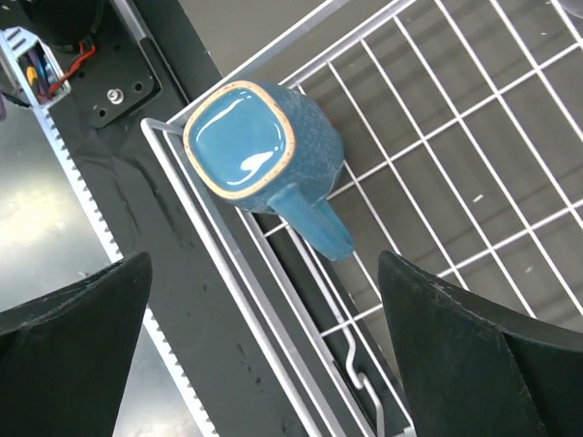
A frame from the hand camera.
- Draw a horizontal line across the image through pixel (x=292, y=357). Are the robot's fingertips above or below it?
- above
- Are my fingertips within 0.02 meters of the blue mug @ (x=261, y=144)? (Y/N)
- N
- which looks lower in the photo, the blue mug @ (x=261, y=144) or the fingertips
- the fingertips
